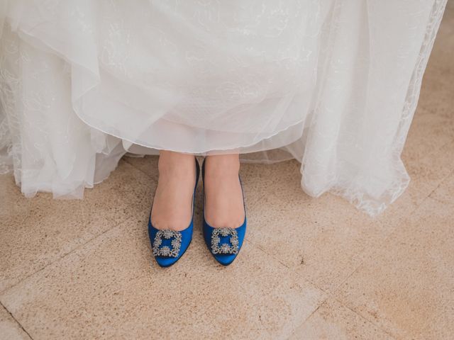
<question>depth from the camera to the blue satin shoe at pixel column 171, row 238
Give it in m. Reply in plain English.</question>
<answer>About 1.21 m.</answer>
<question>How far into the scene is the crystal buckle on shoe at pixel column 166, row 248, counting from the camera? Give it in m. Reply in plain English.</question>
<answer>Looks like 1.19 m.</answer>
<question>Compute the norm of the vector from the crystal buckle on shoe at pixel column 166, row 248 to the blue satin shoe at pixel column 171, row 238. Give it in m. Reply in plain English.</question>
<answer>It's about 0.02 m.</answer>
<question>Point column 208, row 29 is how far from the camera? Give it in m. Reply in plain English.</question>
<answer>That's 1.10 m.</answer>
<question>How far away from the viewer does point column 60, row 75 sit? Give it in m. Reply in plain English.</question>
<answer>Estimated at 1.23 m.</answer>
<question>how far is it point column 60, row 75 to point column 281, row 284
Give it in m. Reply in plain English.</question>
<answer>Estimated: 0.53 m.</answer>
